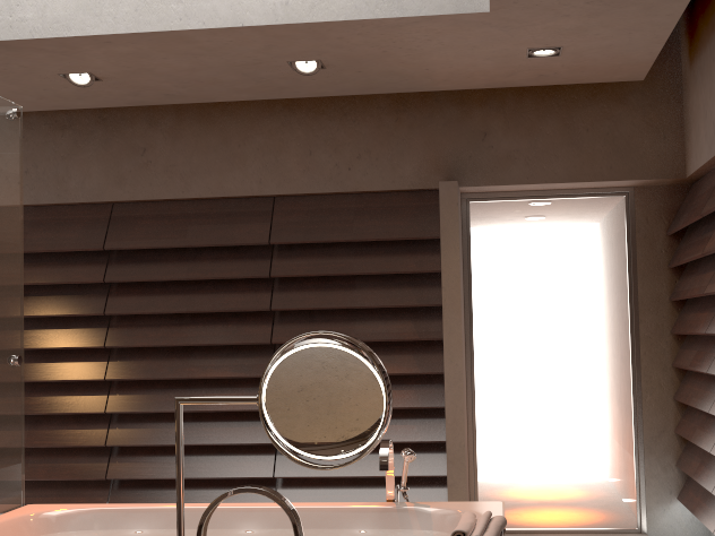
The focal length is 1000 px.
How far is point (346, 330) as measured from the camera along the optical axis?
224 inches

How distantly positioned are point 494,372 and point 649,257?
44.1 inches

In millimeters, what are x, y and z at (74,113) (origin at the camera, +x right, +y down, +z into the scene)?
(-1685, -919, 6034)

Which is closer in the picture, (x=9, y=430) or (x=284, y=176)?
(x=9, y=430)

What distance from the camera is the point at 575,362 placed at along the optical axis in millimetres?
5817

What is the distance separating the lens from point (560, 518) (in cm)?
577

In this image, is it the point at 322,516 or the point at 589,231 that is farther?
the point at 589,231

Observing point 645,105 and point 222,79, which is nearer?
point 222,79

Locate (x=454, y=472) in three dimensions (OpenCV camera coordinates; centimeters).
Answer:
(52, 109, 535)

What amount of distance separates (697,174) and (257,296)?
99.9 inches

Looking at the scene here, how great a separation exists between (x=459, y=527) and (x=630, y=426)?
285 centimetres

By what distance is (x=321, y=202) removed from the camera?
5847mm

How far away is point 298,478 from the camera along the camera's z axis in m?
5.73

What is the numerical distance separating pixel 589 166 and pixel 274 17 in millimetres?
2178

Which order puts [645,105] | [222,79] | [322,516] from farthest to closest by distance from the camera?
1. [645,105]
2. [222,79]
3. [322,516]

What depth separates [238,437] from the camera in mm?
5716

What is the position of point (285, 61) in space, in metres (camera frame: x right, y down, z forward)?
(-0.34, -0.99, 4.84)

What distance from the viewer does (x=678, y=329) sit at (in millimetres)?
5500

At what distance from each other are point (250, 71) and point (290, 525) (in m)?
2.26

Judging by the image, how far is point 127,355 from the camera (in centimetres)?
589

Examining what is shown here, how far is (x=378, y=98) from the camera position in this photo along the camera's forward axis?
5784 mm

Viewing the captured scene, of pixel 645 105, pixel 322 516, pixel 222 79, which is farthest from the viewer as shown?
pixel 645 105

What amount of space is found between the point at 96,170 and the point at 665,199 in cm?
334
